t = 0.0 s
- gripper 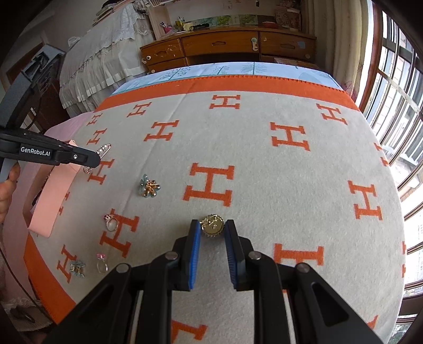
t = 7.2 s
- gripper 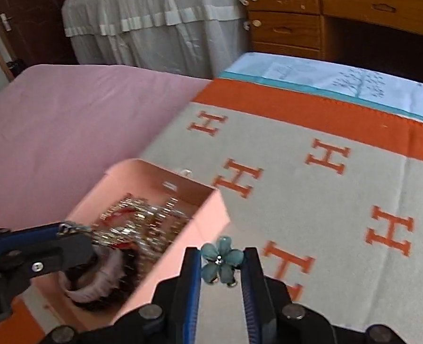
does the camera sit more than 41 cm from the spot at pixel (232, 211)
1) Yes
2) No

2)

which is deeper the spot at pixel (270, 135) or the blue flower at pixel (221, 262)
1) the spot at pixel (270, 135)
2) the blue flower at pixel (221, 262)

1)

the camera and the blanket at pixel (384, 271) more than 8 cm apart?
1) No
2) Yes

2)

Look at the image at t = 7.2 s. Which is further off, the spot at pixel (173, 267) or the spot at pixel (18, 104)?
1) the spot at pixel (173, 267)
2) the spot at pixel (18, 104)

2)

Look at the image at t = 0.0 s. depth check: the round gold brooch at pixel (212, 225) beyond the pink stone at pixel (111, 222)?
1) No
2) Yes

1)

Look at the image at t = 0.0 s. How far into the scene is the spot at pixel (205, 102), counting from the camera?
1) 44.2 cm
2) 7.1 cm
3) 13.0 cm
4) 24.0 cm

4)

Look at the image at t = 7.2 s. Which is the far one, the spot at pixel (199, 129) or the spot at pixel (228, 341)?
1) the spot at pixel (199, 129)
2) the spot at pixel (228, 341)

1)

